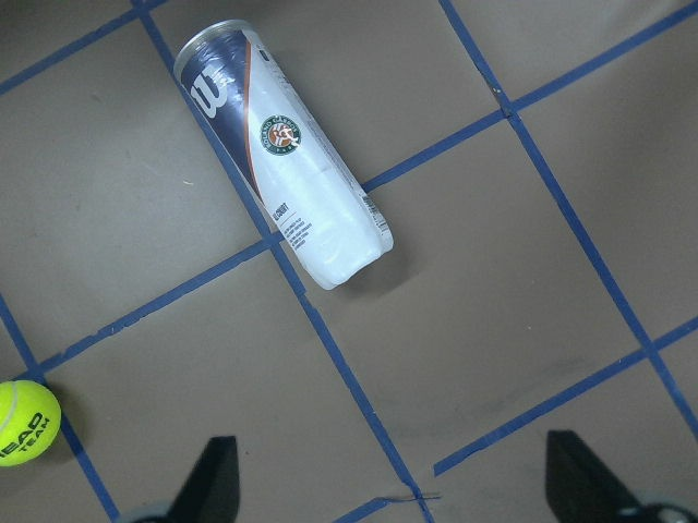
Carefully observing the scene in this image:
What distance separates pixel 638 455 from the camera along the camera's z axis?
43.3 cm

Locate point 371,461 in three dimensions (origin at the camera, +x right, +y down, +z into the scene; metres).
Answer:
(0.018, 0.170, 0.434)

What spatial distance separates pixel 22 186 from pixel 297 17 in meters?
0.285

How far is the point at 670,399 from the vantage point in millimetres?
435

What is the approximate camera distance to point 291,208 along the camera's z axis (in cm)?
37.5

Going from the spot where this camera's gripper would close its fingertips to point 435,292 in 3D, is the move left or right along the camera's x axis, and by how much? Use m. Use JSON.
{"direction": "right", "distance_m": 0.062}

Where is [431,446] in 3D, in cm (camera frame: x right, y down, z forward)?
(7.0, 15.7, 43.5)

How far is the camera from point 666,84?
0.447 m

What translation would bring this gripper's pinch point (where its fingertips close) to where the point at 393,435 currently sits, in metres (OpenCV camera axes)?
(0.025, 0.090, 0.275)

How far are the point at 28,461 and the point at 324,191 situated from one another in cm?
34.7

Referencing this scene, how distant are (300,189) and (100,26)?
256mm

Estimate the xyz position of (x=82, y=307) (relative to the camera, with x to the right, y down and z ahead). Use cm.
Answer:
(-23.3, 3.9, 44.0)

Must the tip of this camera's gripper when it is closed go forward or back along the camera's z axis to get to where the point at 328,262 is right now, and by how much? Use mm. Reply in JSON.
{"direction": "forward", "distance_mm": 215}

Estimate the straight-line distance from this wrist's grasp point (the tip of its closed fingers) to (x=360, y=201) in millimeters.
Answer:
247

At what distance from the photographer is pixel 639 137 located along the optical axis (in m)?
0.445

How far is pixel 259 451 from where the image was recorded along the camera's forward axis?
0.435 meters

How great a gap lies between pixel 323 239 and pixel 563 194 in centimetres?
22.2

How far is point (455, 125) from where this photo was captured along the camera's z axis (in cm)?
44.6

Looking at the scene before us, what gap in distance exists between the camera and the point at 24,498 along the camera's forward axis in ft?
1.419

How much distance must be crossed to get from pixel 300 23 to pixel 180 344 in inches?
11.93

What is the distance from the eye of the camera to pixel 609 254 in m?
0.441

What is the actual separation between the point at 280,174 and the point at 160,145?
142 mm
